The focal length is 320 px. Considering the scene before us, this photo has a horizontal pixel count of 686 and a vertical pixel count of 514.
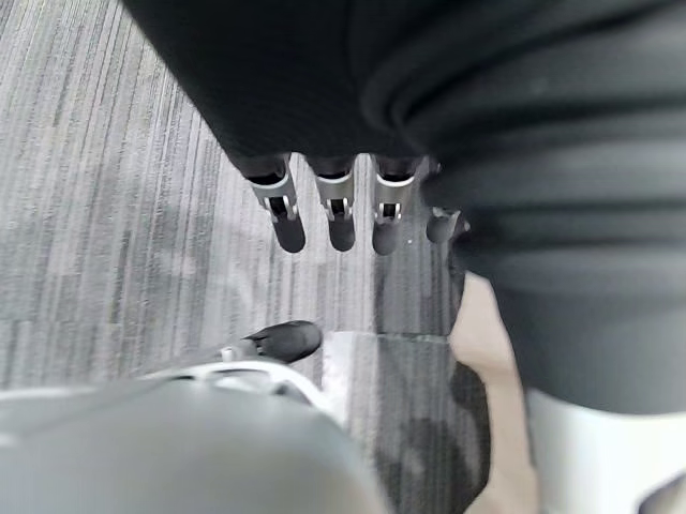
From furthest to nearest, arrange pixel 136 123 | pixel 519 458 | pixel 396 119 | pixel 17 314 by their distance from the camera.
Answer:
pixel 136 123, pixel 17 314, pixel 519 458, pixel 396 119

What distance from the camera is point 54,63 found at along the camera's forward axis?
0.51 m

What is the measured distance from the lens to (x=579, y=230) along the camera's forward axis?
54 mm

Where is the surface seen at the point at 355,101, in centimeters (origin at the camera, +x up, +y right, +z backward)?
(3.4, 0.1, -6.7)

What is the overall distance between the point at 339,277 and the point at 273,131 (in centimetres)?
48.2

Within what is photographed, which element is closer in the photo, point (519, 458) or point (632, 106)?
point (632, 106)

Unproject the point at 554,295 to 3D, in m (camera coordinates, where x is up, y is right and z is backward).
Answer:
(-0.005, 0.036, -0.058)

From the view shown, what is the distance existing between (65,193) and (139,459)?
0.53 m

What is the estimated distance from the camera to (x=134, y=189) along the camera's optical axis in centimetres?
51.1

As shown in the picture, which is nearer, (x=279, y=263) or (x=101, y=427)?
(x=101, y=427)

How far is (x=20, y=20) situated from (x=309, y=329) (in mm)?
693

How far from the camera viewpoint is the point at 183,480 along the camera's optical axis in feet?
0.42

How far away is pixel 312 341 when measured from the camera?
20.60 inches

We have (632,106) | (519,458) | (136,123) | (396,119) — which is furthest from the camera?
(136,123)

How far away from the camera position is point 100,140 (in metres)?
0.51

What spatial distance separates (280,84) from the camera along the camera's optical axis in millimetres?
65

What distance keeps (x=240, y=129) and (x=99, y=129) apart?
601 millimetres

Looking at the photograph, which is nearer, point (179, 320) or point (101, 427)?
point (101, 427)

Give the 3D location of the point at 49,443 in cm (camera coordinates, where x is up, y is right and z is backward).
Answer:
(-7.4, -12.5, -13.3)

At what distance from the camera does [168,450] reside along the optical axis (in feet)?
0.45

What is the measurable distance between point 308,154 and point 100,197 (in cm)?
56.1

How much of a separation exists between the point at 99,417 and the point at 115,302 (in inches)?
15.86

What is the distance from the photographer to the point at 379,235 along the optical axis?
7.02 inches
